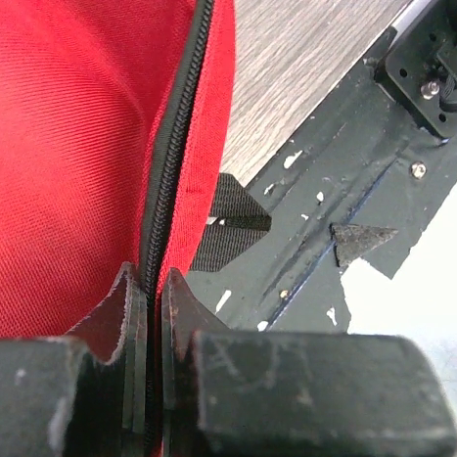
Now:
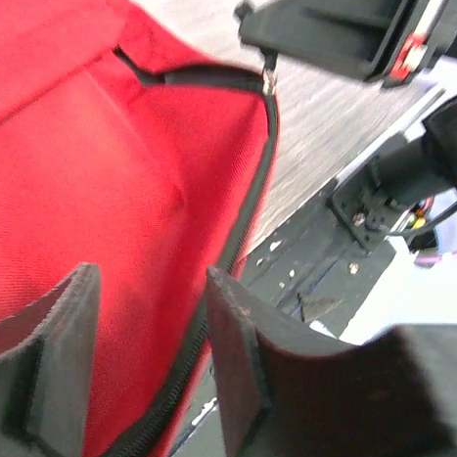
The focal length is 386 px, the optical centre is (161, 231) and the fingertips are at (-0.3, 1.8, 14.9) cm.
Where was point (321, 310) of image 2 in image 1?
[365, 247]
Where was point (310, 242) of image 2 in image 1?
[349, 141]
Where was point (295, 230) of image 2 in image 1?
[324, 128]
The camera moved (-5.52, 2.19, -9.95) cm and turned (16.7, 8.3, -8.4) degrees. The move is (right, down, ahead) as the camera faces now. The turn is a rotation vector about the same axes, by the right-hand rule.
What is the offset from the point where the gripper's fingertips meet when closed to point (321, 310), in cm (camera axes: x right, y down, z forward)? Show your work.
Match in image 1: (365, 247)
Lens distortion: small
With the camera's turn undone = (365, 247) rotated by (-16.7, -8.3, 8.4) degrees = (296, 386)
Shift in y = 386 - 310 = 76 px
Pixels from centre = 386 - 231 = 155 px
Depth = (focal length × move down - pixels from centre × move ahead) / shift = (386 × 2.19 - 155 × (-9.95)) / 76 = (845.34 - (-1542.25)) / 76 = 2387.59 / 76 = 31.4 cm
Right of the camera ≈ 13.1 cm
Down from the camera ≈ 6.5 cm
Offset = (right, down, depth) - fingertips = (13.1, 6.5, 31.4) - (-0.3, 1.8, 14.9) = (13.4, 4.7, 16.5) cm
Between the fingers? no
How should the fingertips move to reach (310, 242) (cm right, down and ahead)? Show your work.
Match in image 1: (349, 141)
Lens distortion: small
With the camera's turn undone = (349, 141) rotated by (-16.7, -8.3, 8.4) degrees = (284, 279)
Shift in y = 279 - 242 = 37 px
Pixels from centre = 279 - 231 = 48 px
Depth = (focal length × move down - pixels from centre × move ahead) / shift = (386 × 2.19 - 48 × (-9.95)) / 37 = (845.34 - (-477.6)) / 37 = 1322.94 / 37 = 35.8 cm
Right of the camera = (x - centre x) × depth / focal length = (310 - 161) × 35.8 / 386 = 13.8 cm
Down from the camera = (y - centre y) × depth / focal length = (242 - 231) × 35.8 / 386 = 1.0 cm
Offset = (right, down, depth) - fingertips = (13.8, 1.0, 35.8) - (-0.3, 1.8, 14.9) = (14.1, -0.8, 20.9) cm
Between the fingers? no
